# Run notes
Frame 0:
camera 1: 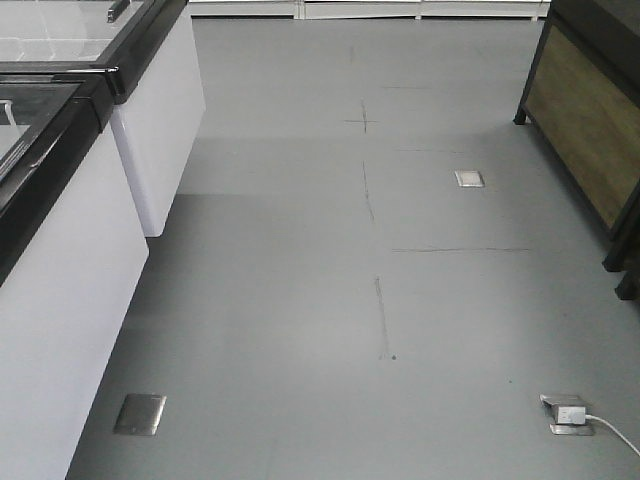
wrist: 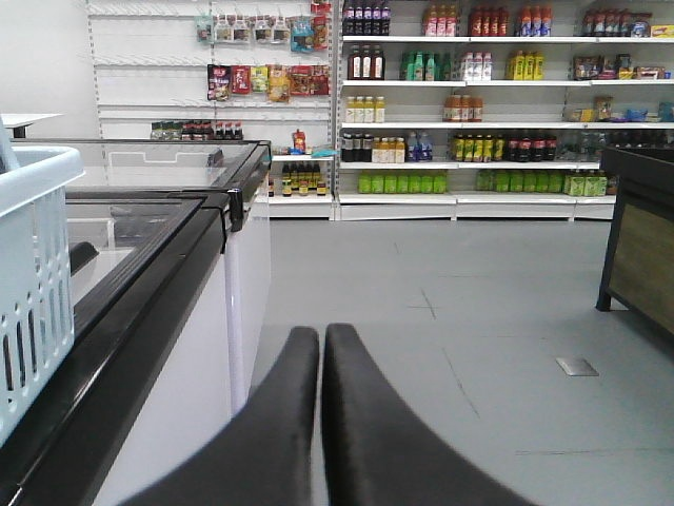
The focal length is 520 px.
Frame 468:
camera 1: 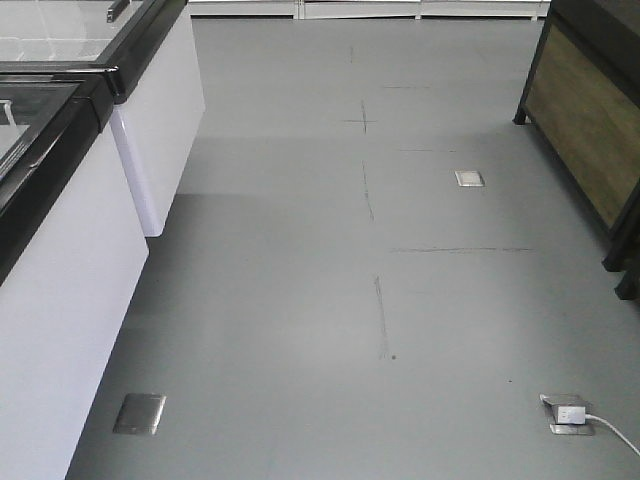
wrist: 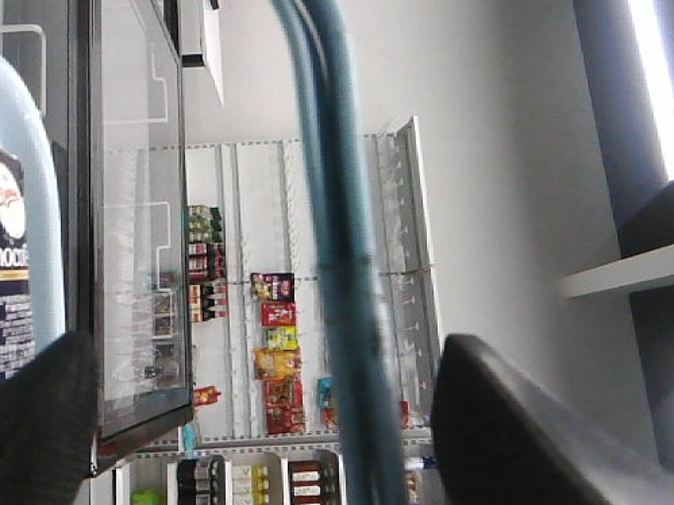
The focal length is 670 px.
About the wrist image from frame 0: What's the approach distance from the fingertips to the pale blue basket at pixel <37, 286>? Approximately 19.2 centimeters.
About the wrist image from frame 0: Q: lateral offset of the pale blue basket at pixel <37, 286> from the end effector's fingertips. Best guess: 17.4 centimeters to the left.
